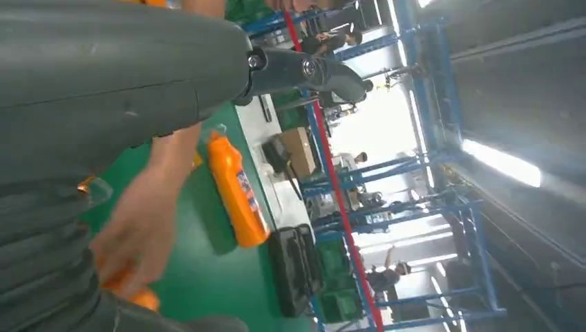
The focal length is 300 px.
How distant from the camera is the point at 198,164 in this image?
0.61 m

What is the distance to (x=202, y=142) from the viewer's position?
63.9 cm
